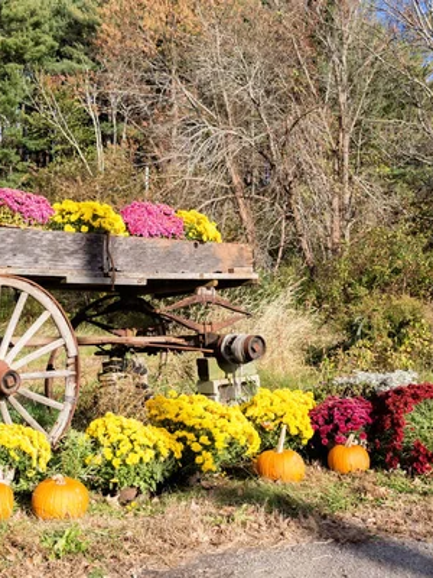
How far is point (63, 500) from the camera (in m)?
3.586
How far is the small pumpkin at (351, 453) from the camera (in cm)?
467.6
